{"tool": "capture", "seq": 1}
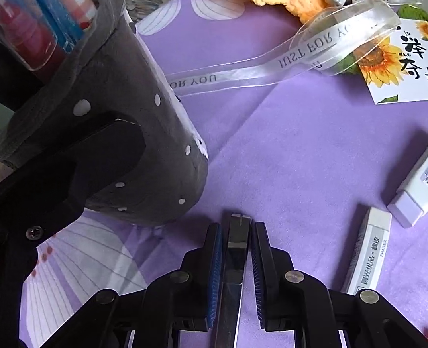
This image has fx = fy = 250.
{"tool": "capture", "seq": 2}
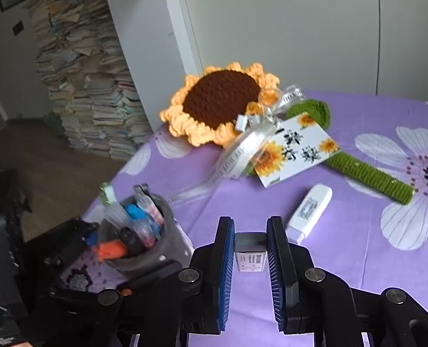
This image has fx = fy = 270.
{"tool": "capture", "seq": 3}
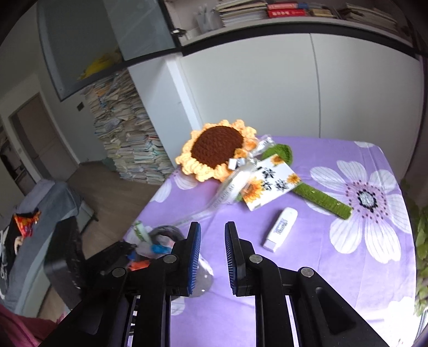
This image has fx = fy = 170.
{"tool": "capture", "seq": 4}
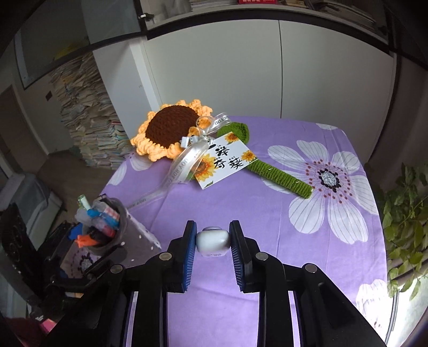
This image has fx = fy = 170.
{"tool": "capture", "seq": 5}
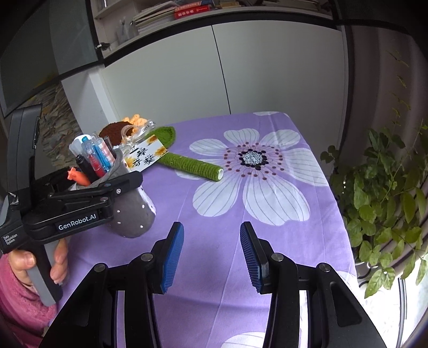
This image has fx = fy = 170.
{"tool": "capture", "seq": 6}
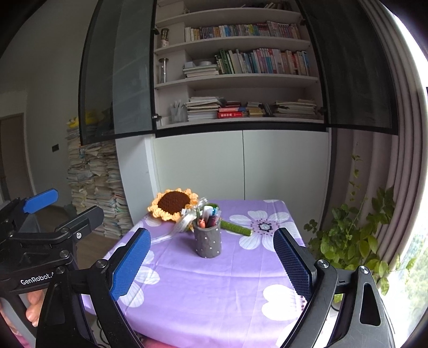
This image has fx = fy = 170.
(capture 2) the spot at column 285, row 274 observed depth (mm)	80
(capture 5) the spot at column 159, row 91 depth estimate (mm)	583
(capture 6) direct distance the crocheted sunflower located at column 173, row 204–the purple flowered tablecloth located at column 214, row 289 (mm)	367
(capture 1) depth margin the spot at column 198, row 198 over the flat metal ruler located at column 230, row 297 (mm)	25
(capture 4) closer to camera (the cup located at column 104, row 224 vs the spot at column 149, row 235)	cup located at column 104, row 224
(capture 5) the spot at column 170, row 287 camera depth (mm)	141
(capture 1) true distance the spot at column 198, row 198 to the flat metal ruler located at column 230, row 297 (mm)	56
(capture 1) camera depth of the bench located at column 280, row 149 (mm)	145
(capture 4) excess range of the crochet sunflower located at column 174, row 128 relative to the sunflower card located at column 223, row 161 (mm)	43
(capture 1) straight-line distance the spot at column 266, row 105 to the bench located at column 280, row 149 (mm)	35
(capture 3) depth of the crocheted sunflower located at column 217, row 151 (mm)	371
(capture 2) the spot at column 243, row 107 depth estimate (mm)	401
